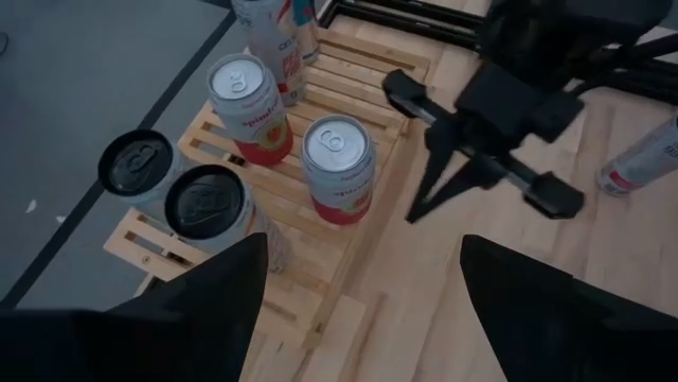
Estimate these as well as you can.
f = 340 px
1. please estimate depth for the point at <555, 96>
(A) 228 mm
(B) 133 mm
A
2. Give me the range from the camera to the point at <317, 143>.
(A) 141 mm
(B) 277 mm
B
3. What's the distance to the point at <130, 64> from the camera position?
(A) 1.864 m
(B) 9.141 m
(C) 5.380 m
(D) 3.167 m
A
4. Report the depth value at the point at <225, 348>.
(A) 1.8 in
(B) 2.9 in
B
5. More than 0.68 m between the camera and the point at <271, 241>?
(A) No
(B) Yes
A
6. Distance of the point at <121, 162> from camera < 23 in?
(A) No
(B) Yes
B
